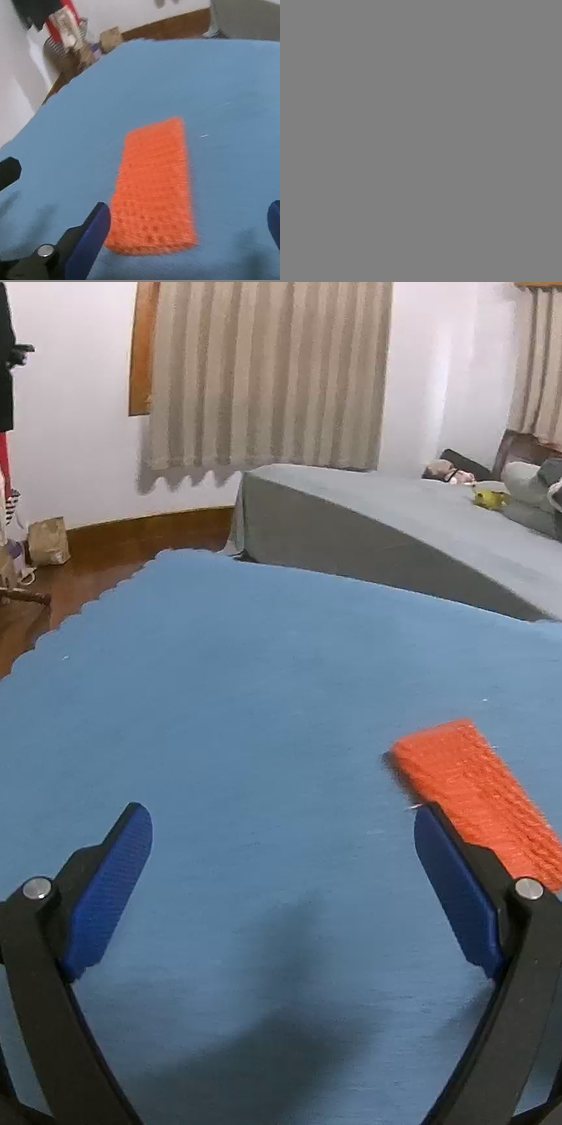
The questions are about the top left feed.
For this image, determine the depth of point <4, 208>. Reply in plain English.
Roughly 25.7 cm.
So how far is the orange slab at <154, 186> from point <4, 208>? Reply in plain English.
~22.3 cm
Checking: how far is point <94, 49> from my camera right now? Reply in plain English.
Depth: 220.7 cm.
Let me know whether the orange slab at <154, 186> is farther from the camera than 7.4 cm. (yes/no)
yes
